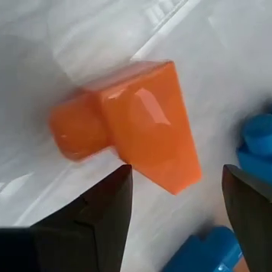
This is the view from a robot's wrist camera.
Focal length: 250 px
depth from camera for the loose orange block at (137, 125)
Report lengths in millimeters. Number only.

103

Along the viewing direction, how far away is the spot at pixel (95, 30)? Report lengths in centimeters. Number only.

12.2

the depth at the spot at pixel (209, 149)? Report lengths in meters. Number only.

0.171

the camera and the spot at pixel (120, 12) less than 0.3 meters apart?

Yes.

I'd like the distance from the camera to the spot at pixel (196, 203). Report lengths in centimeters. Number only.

17.7

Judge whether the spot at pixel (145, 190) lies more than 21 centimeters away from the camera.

No.

